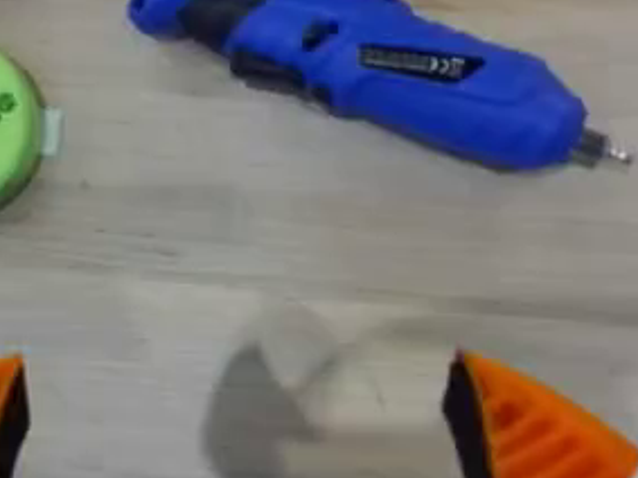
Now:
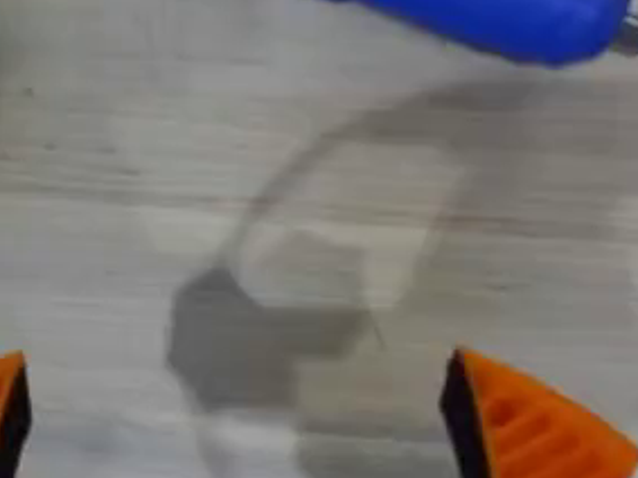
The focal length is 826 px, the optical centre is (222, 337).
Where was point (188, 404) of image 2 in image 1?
[207, 464]
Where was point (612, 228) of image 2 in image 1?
[584, 310]
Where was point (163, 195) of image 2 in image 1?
[195, 273]
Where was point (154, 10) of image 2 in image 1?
[196, 123]
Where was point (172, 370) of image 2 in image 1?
[195, 431]
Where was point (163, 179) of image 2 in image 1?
[196, 260]
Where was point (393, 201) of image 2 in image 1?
[394, 283]
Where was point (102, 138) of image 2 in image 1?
[146, 225]
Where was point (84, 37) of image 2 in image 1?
[136, 143]
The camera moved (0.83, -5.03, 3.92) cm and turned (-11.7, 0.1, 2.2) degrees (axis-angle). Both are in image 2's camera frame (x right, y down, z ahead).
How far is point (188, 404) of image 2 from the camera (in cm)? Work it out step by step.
Match in image 1: (207, 464)
Lens distortion: small
Without the rotation = (207, 464) rotated by (11.7, -0.1, -2.2) degrees = (207, 295)
Disparity in y = 295 − 404 = -109 px
Pixels from centre = 295 − 337 = -42 px
Depth = (focal length × move down − pixels from centre × move ahead) / disparity = (826 × (-5.03) − (-42) × 3.92) / (-109) = (-4154.78 − (-164.64)) / (-109) = -3990.14 / (-109) = 36.6 cm
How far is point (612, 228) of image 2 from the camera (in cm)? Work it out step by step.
Match in image 1: (584, 310)
Lens distortion: small
Without the rotation = (584, 310) rotated by (11.7, -0.1, -2.2) degrees = (588, 123)
Disparity in y = 123 − 228 = -105 px
Pixels from centre = 123 − 337 = -214 px
Depth = (focal length × move down − pixels from centre × move ahead) / disparity = (826 × (-5.03) − (-214) × 3.92) / (-105) = (-4154.78 − (-838.88)) / (-105) = -3315.9 / (-105) = 31.6 cm
